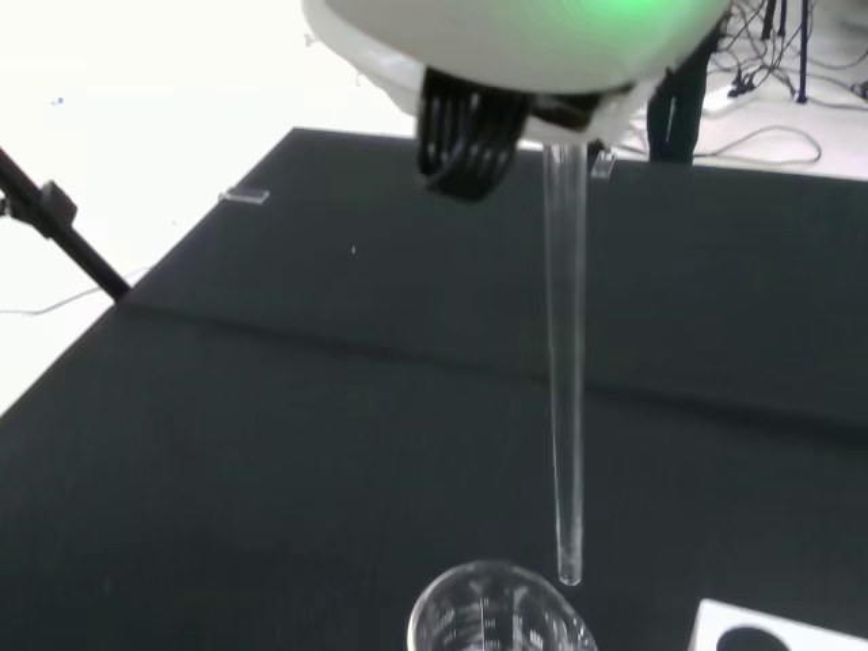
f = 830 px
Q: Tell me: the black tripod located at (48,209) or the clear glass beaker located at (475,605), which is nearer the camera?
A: The clear glass beaker.
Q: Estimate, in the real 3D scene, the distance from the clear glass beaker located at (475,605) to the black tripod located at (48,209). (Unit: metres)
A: Approximately 0.494 m.
